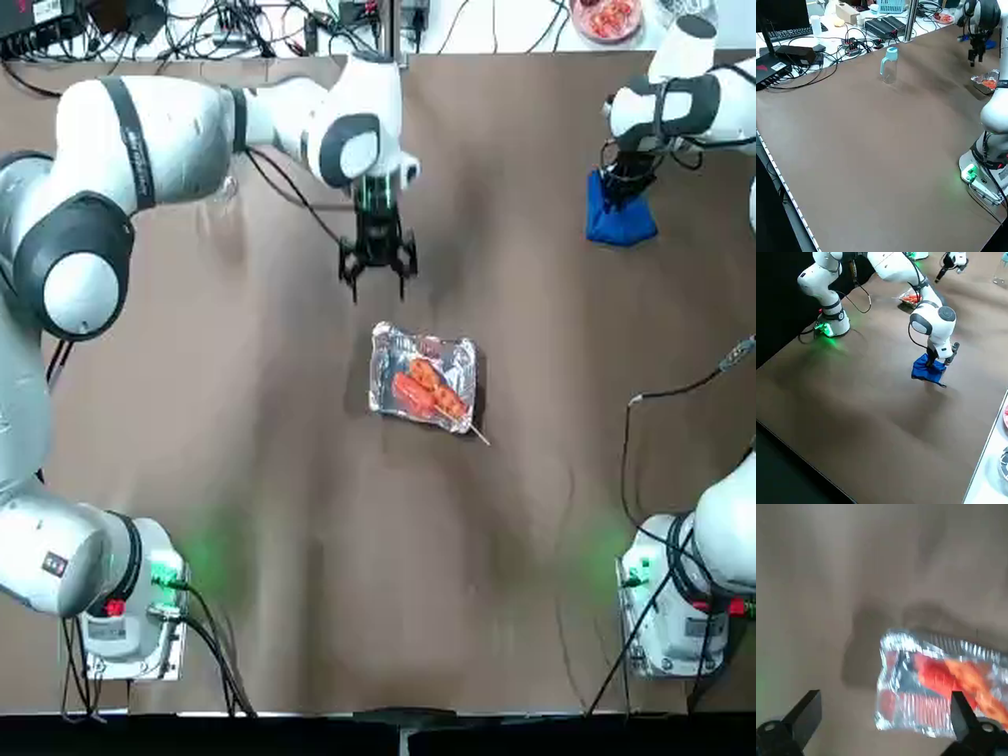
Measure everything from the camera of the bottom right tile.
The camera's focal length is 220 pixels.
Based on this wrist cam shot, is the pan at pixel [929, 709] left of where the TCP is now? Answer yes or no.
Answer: no
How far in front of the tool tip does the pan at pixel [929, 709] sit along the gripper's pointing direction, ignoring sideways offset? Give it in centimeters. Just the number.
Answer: 14.2
